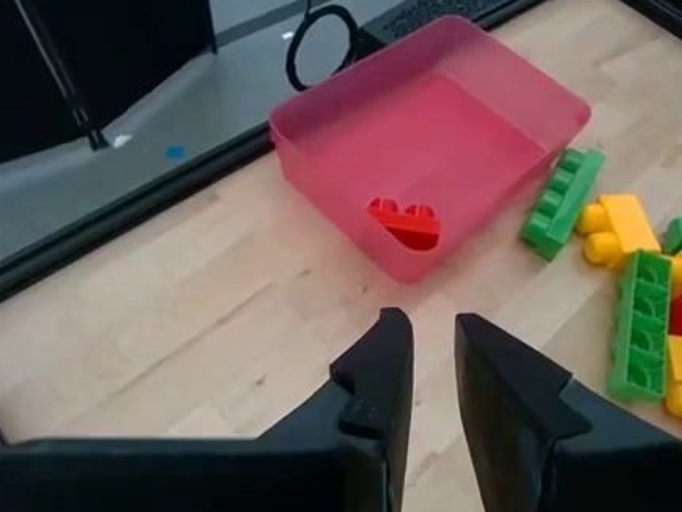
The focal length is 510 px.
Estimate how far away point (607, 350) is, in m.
0.421
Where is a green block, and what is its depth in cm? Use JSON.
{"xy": [548, 226], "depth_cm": 44.5}
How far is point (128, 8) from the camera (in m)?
1.461
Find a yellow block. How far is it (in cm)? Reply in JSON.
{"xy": [611, 218], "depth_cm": 45.7}
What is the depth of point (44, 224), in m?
1.429
